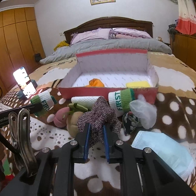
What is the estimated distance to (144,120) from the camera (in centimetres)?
13.4

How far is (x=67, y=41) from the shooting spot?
2.01 meters

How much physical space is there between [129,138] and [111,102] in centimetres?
8.1

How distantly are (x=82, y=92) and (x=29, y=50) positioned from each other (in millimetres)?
2655

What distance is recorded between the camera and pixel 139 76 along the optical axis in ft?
0.97

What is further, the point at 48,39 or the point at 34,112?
the point at 48,39

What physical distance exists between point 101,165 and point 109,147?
0.303 ft

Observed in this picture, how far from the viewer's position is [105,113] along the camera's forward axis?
12.2 centimetres

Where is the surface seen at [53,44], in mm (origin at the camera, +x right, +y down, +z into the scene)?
(-1264, -1548, 2145)

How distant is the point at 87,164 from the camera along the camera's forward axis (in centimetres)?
12.9

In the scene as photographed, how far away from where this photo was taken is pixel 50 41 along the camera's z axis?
82.14 inches

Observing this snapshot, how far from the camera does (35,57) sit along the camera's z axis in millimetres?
1946

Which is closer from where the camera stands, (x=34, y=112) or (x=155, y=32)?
(x=34, y=112)

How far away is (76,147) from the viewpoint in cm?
6.9

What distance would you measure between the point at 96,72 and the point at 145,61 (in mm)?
194

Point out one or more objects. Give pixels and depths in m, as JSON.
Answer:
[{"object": "yellow sponge", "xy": [137, 84], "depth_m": 0.233}, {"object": "pale blue face mask", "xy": [166, 152], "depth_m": 0.090}, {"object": "mottled purple-grey knit sock", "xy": [98, 116], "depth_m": 0.123}, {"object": "translucent white cap", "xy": [144, 111], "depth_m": 0.134}, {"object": "white waffle-knit roll", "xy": [85, 99], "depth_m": 0.196}]

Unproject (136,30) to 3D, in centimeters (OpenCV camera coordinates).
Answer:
(66.7, -119.6, 121.1)

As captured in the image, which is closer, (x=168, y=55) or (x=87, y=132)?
(x=87, y=132)
